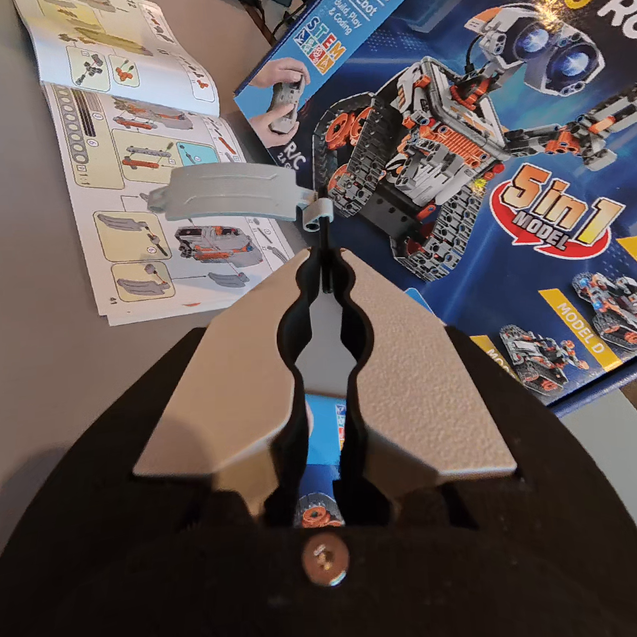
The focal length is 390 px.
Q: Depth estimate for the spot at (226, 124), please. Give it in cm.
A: Approximately 31.4 cm
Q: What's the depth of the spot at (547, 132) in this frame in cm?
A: Approximately 19.9 cm
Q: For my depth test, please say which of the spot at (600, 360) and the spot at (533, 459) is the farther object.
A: The spot at (600, 360)
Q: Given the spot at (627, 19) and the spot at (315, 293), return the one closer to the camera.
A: The spot at (315, 293)
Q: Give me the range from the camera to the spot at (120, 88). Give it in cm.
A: Approximately 27.5 cm
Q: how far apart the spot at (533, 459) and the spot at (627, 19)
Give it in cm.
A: Approximately 24.3 cm
